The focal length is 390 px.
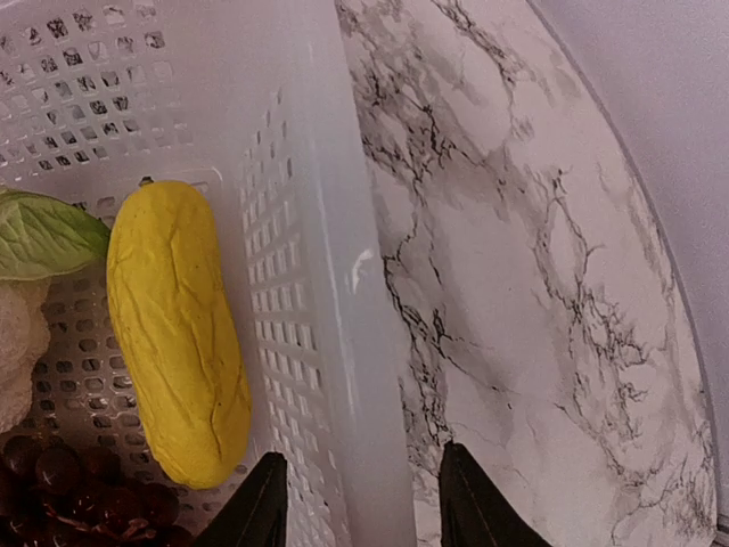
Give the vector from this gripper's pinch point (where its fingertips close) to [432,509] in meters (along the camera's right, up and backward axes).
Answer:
(0.041, -0.078, -0.090)

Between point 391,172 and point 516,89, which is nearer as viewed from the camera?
point 391,172

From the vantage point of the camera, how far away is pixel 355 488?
0.081m

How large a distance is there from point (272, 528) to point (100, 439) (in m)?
0.125

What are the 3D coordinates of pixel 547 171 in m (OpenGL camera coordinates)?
(0.116, 0.060, -0.213)

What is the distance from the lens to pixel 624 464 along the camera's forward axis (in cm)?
21.2

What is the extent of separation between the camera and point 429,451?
18.6 cm

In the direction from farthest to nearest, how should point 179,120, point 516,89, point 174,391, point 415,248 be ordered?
point 516,89
point 415,248
point 179,120
point 174,391

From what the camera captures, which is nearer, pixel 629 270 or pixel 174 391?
pixel 174 391

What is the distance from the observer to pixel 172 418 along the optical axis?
0.394ft

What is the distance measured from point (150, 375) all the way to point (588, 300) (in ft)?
0.765

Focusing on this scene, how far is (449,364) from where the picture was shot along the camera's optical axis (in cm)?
19.2

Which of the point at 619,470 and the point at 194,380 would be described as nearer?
the point at 194,380

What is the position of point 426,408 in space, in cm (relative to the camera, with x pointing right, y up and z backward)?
(3.6, -7.0, -18.8)

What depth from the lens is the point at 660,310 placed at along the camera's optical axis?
0.741 ft

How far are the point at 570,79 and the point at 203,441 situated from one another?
300mm

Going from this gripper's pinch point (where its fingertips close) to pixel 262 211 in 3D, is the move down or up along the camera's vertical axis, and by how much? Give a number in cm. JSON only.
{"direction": "up", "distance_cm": 7.1}

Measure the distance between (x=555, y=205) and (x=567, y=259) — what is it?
0.107ft

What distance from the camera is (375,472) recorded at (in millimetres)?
82

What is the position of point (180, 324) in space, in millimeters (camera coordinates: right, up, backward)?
(-58, -18, -122)

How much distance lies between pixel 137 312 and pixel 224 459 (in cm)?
6.1

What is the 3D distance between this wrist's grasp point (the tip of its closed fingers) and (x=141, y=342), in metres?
0.083

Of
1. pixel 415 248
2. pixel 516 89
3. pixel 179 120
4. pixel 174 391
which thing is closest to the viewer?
pixel 174 391

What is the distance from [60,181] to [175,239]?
86 millimetres

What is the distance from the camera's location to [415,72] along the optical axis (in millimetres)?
202

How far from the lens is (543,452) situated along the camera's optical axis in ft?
0.653

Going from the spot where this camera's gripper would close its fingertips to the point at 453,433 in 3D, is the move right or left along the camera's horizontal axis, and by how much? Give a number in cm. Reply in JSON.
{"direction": "right", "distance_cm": 5.1}
